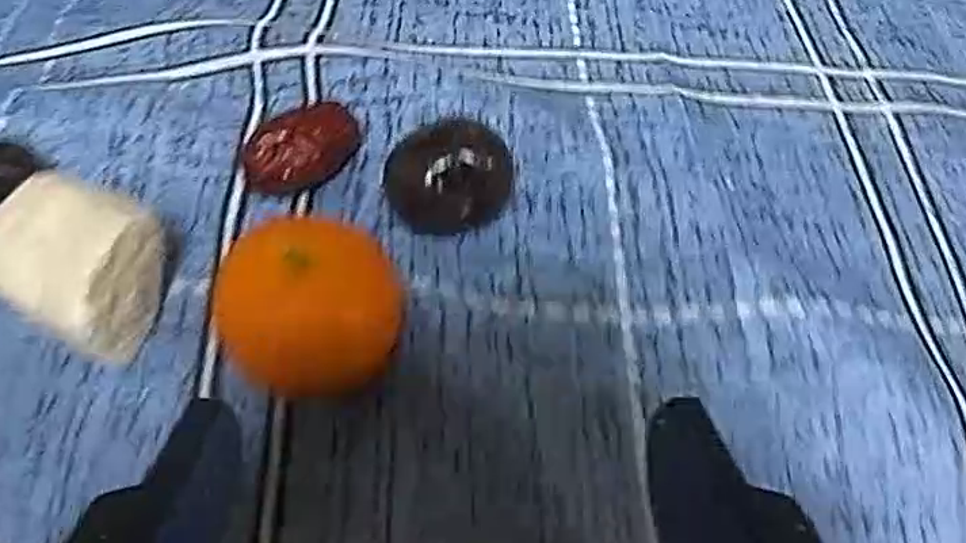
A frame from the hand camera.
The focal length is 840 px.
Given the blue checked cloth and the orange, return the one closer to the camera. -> Pretty sure it's the orange.
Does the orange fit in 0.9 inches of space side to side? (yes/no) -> No.
